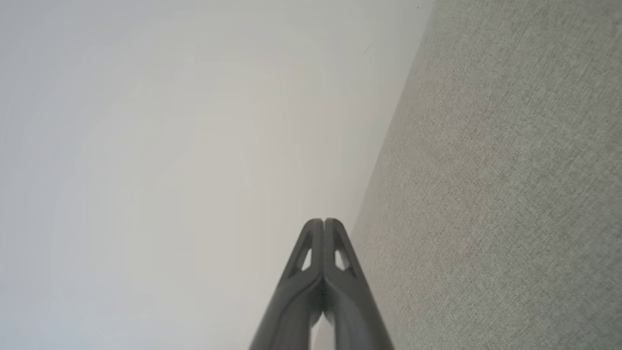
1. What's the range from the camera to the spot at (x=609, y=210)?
126 mm
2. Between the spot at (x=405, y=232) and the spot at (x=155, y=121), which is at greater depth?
The spot at (x=155, y=121)
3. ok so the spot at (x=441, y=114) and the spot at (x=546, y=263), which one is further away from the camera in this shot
The spot at (x=441, y=114)
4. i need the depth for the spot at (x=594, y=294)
129 mm
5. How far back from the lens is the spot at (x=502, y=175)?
186 mm
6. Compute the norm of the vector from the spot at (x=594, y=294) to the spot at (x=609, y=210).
35 mm
